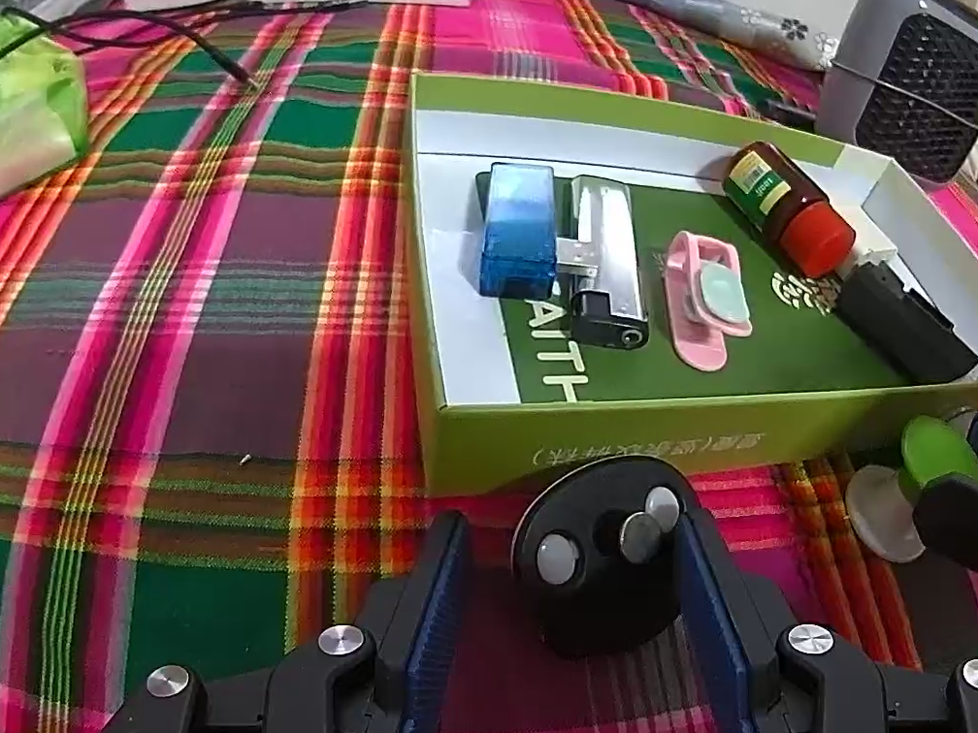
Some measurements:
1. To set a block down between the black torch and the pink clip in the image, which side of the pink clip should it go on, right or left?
right
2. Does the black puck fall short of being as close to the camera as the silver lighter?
no
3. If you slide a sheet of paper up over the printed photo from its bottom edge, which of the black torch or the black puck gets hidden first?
the black puck
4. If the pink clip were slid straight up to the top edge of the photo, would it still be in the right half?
yes
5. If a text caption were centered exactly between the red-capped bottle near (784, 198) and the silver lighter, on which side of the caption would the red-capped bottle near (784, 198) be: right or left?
right
